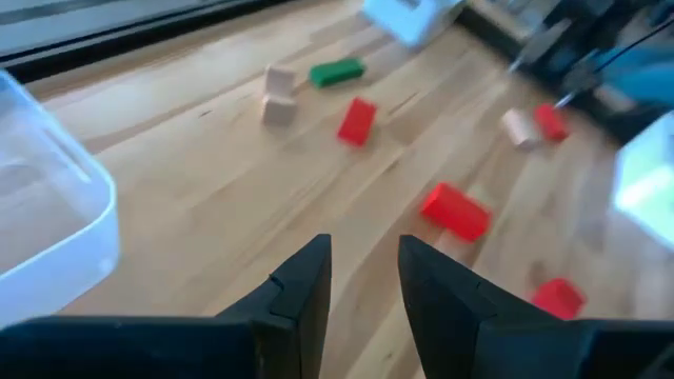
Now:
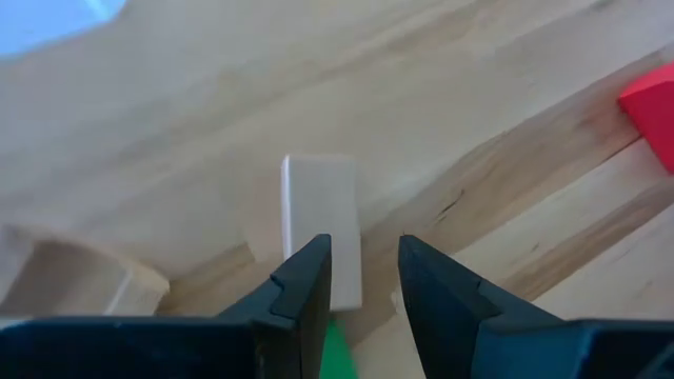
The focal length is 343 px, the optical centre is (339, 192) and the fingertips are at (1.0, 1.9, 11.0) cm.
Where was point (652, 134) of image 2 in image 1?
[447, 224]
